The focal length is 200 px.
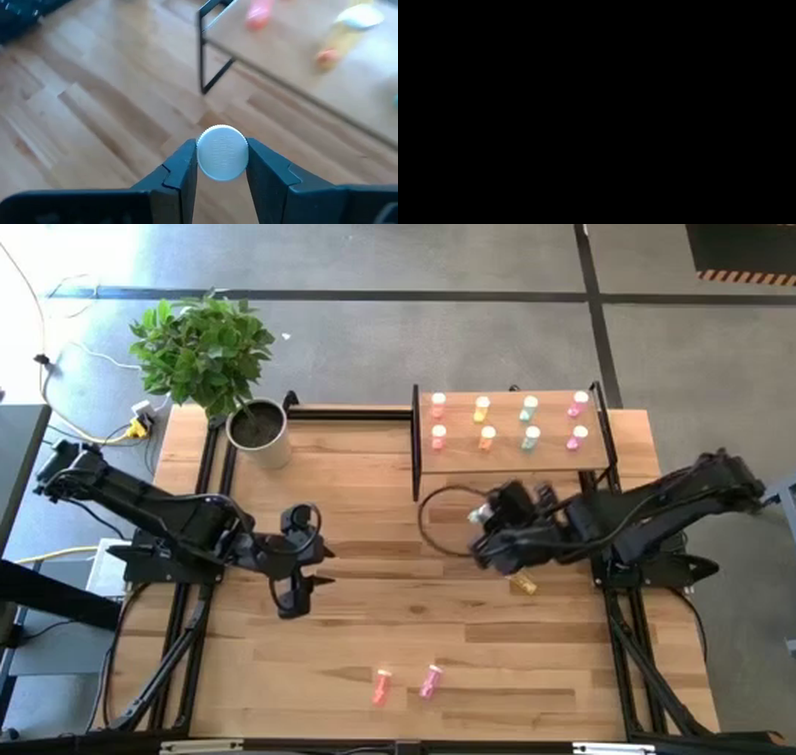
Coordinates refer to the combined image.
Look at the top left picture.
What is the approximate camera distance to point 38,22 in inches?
18.63

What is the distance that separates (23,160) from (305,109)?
503 mm

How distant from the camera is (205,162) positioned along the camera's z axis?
96 mm

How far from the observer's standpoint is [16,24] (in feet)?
1.45

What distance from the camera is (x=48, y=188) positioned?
1.035 feet

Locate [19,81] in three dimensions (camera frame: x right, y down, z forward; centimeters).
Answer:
(-37.1, -6.2, 40.3)

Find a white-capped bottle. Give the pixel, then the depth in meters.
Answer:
(222, 153), 0.096 meters

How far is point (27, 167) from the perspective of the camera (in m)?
0.33

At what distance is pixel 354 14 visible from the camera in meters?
0.18

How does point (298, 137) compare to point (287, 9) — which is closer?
point (287, 9)

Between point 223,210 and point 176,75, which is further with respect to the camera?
point 176,75

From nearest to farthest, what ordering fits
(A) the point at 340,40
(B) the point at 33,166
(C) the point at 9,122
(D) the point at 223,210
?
(A) the point at 340,40, (D) the point at 223,210, (B) the point at 33,166, (C) the point at 9,122

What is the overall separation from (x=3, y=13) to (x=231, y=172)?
60.1 cm

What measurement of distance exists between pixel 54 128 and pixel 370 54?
1.622ft

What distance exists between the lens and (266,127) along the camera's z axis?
1.180ft

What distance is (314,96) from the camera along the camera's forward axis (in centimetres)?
21.4

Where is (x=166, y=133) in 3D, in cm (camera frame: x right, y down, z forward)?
(-6.3, 3.7, 35.4)

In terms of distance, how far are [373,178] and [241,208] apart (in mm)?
222
